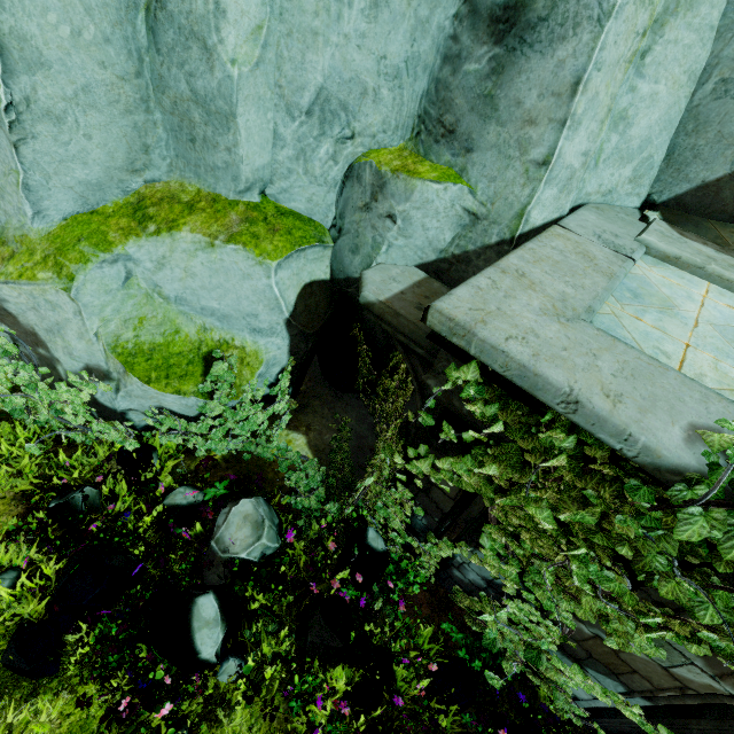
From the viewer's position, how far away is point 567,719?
405 centimetres

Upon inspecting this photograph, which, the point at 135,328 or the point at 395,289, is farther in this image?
the point at 135,328

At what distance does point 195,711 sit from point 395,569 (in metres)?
2.52

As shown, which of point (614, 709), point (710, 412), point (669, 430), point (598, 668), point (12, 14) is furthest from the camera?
point (614, 709)

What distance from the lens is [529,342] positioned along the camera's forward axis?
2271 mm

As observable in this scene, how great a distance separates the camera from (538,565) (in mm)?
3174

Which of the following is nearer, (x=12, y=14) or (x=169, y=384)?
(x=12, y=14)

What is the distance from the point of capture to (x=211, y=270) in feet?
14.2

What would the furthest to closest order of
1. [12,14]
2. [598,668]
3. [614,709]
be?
[614,709]
[598,668]
[12,14]

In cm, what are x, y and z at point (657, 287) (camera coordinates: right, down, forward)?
(256, -70, 323)

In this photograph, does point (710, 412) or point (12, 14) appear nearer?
point (710, 412)

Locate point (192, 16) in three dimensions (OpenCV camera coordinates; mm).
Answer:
(-1577, -3159, 3309)

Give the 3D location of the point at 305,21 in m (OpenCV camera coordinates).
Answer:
(-0.58, -3.29, 3.49)

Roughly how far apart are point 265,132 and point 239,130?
1.08 ft

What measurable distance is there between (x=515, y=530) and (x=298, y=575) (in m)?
2.60

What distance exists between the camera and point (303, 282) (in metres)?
4.92

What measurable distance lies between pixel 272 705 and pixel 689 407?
4315 mm

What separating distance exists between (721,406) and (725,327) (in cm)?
125

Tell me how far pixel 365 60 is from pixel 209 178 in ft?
6.95

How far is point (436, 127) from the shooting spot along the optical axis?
3994 mm

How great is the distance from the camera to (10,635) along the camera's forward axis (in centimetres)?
339

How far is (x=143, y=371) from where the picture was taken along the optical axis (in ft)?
14.3

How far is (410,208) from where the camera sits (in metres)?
4.06
